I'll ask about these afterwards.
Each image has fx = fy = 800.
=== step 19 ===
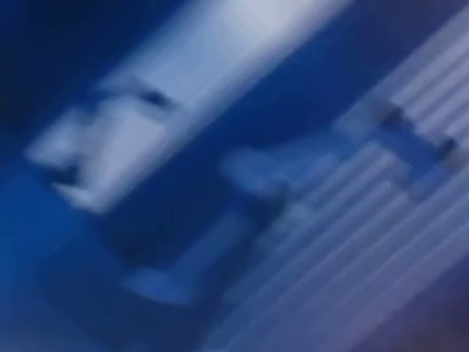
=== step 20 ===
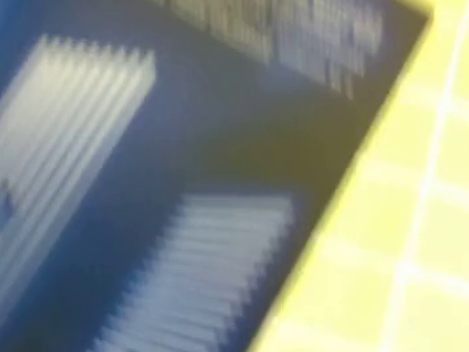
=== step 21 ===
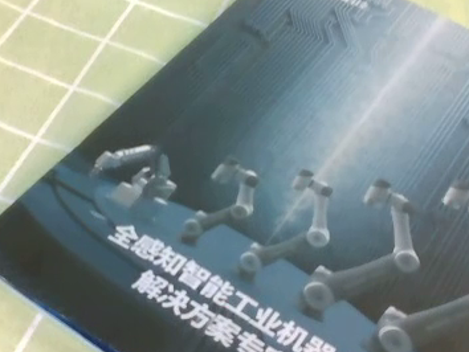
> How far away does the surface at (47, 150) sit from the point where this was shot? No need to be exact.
approximately 16 inches
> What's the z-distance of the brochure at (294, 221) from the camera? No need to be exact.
approximately 16 inches
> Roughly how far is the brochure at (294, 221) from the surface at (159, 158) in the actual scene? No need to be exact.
approximately 3 inches
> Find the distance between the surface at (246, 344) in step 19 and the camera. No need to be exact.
approximately 8 inches
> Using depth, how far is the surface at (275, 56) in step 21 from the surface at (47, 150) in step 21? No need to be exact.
approximately 6 inches
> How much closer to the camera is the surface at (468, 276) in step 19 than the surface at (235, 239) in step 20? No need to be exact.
5 inches
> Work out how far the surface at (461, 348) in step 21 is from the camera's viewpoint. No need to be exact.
approximately 15 inches
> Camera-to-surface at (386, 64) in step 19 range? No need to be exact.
approximately 8 inches
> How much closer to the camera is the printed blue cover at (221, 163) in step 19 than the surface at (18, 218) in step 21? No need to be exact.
7 inches
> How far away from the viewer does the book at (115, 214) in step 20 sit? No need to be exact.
approximately 13 inches
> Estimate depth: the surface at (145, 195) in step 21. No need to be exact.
approximately 16 inches
